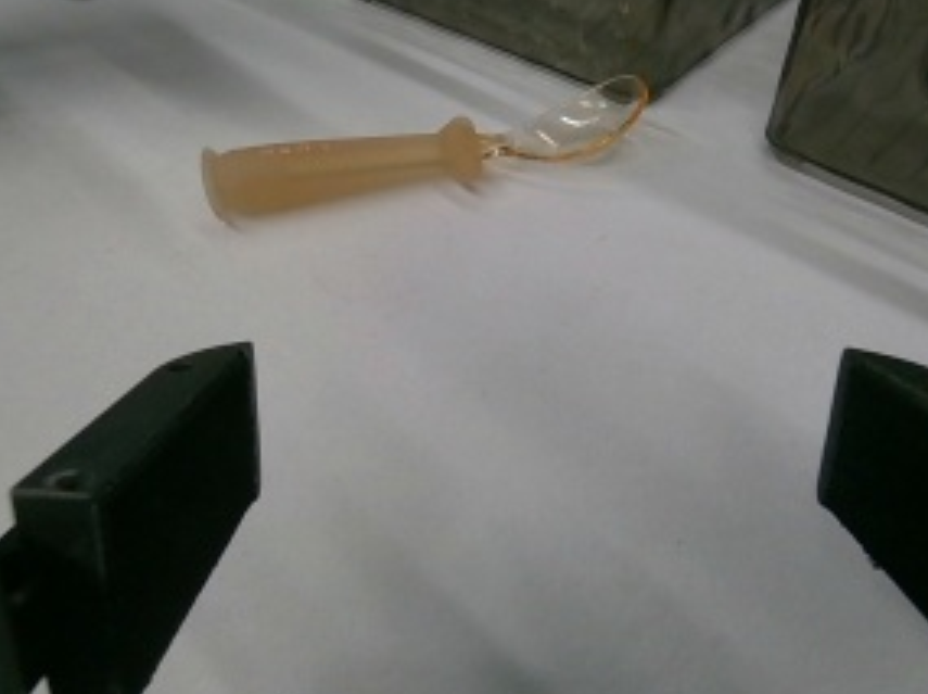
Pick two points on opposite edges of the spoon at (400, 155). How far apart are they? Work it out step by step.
Physical size ≈ 13.2 cm
Edges: (206, 191), (639, 112)
Size in pixels = sqrt((639 - 206)^2 + (191 - 112)^2) = 440 px
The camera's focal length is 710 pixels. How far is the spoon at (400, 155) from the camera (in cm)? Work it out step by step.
Distance from the camera = focal length * physical size / size in pixels = 710 * 13.2 / 440 = 21.3 cm
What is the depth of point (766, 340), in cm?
16.2
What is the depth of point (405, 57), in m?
0.259
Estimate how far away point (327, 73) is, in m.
0.259
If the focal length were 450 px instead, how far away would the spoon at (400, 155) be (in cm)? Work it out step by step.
Distance from the camera = focal length * physical size / size in pixels = 450 * 13.2 / 440 = 13.5 cm
